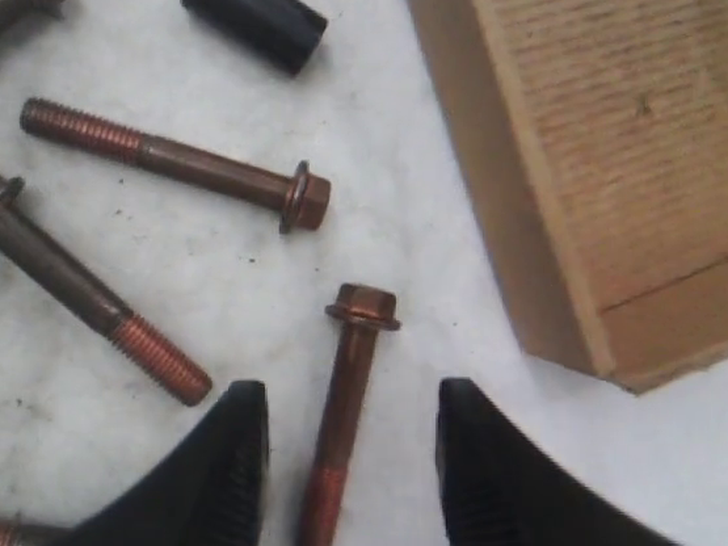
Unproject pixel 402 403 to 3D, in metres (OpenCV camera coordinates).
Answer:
(0.011, 0.037, 0.187)

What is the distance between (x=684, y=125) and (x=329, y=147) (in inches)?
4.75

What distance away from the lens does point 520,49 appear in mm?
194

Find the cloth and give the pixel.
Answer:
(432, 289)

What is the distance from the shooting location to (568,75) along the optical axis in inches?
7.86

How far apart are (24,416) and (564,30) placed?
0.613 feet

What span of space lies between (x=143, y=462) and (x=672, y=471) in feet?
0.54

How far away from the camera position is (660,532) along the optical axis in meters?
0.21

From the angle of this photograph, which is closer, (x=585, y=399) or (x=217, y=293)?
(x=217, y=293)

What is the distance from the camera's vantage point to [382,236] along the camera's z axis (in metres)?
0.18

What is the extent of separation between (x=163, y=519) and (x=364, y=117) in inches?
5.24

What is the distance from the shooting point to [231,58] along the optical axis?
17.2 centimetres

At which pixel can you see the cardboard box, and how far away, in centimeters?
[615,158], 20.5 centimeters

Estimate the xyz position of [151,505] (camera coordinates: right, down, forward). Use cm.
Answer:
(-2.5, 2.7, 7.6)

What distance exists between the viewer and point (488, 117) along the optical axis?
0.17 meters

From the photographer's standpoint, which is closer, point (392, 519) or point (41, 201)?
point (41, 201)

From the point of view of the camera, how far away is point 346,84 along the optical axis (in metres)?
0.18

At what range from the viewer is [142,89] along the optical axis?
16.5cm
